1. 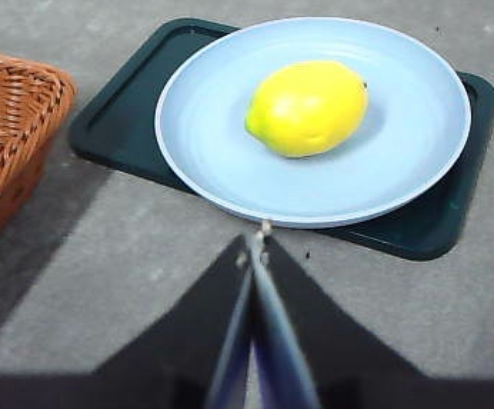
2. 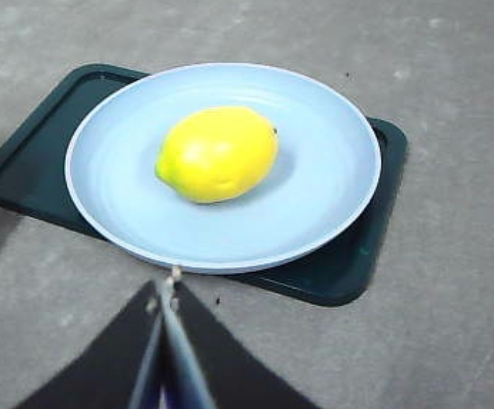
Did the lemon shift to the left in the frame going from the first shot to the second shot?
yes
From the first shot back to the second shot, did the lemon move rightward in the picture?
no
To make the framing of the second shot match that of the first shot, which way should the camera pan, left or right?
left
